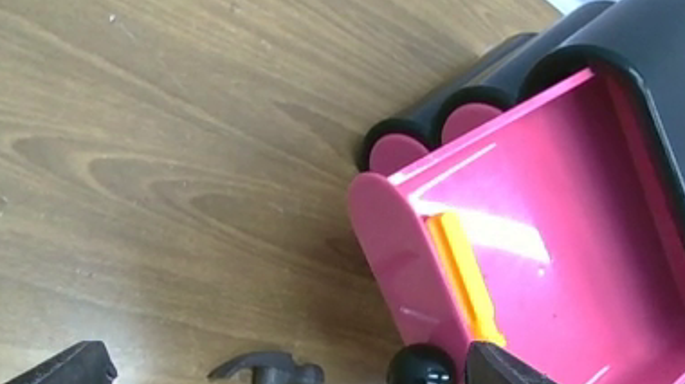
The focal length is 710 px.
Would a leftward move of the gripper carry it away from the hammer located at (278, 372)? Answer: no
Would the fingertips overshoot the level of the hammer located at (278, 372) were the gripper moved 2 inches forward along its axis? Answer: no
